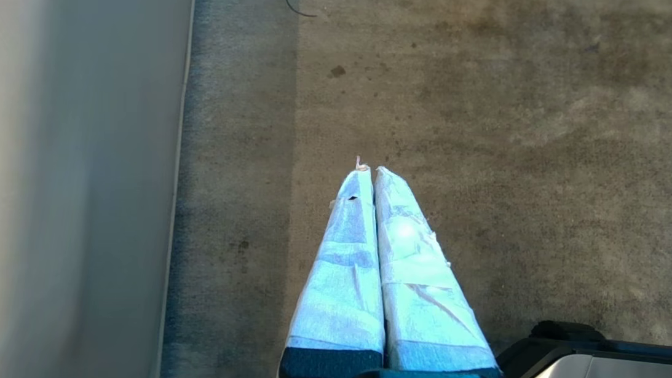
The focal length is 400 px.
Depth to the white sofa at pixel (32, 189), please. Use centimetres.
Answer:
23.2
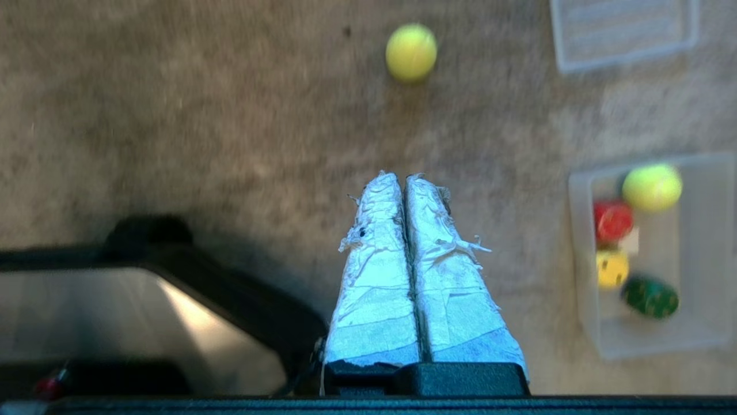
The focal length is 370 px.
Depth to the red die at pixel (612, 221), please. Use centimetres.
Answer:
52.1
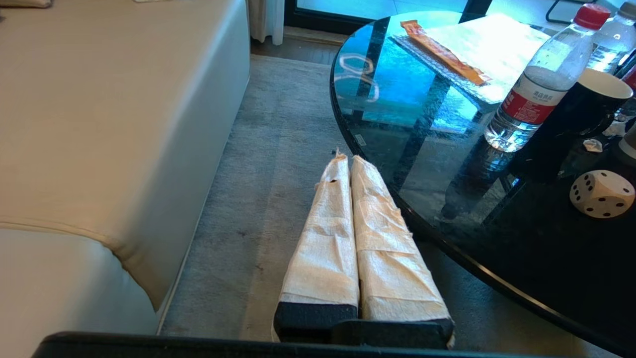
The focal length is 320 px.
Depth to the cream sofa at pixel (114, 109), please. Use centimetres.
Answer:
48.4
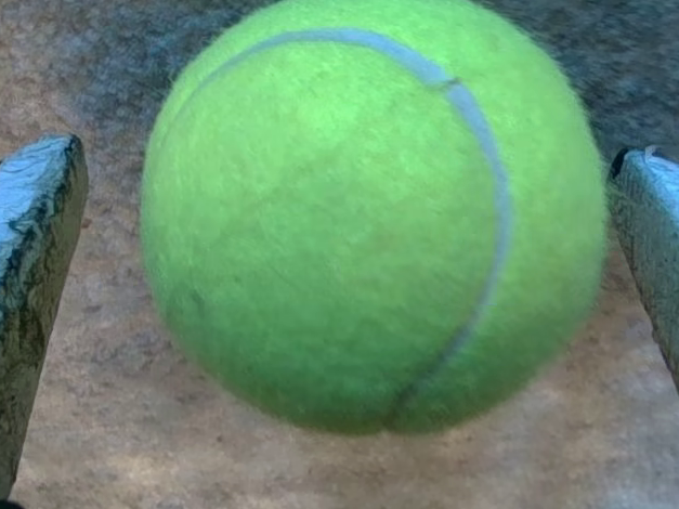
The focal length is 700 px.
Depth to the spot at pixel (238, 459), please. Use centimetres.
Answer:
26.1
